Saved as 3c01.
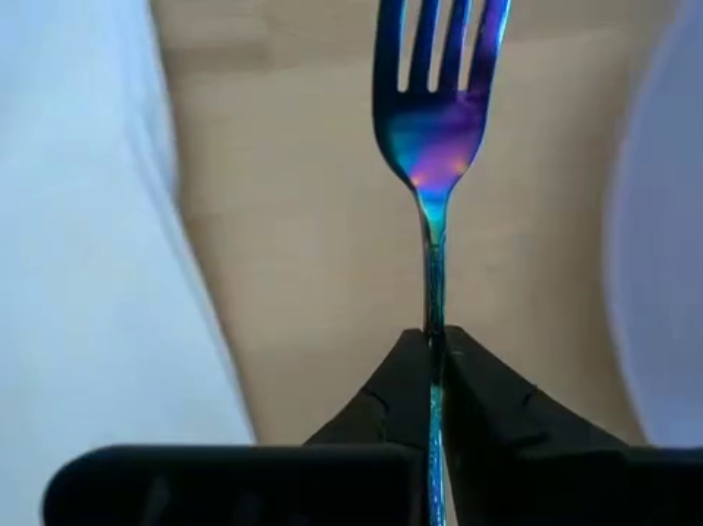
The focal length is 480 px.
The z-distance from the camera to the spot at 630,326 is 155 millimetres.
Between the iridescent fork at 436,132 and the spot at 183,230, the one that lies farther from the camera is the spot at 183,230.
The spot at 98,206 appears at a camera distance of 172 millimetres.
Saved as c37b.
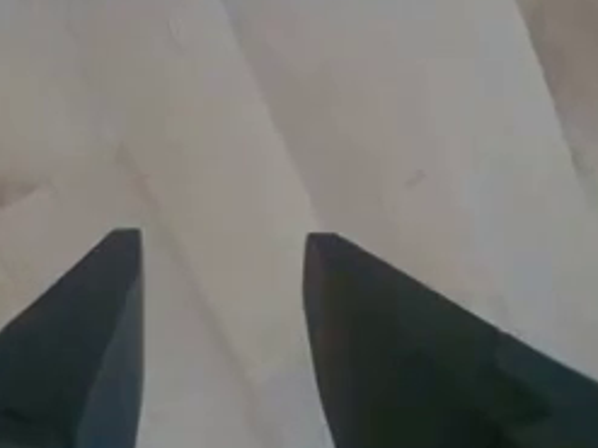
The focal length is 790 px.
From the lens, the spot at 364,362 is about 90 millimetres away.
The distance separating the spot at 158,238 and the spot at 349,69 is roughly 86 millimetres.
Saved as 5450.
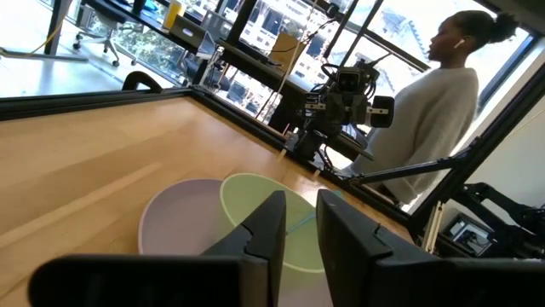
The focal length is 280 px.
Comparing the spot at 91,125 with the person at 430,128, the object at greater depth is the person at 430,128.
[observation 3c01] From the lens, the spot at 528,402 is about 67 millimetres away.
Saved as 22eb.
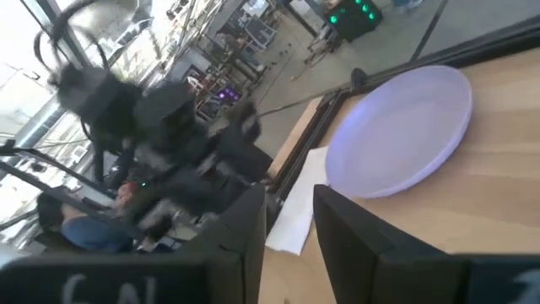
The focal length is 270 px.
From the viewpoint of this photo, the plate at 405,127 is 465 millimetres away.
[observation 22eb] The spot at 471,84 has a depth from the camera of 412 millimetres.
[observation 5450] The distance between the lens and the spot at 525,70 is 2649 millimetres.
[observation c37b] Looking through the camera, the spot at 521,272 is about 319 millimetres away.
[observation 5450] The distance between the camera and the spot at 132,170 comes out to 383 millimetres.
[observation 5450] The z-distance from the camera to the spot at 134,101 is 564 millimetres.
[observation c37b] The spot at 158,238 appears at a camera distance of 266 millimetres.
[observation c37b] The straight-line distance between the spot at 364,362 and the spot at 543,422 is 26 millimetres.
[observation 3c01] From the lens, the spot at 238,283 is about 173 millimetres away.
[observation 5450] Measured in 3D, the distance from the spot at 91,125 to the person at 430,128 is 1031 millimetres.
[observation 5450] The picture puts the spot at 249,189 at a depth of 350 millimetres.
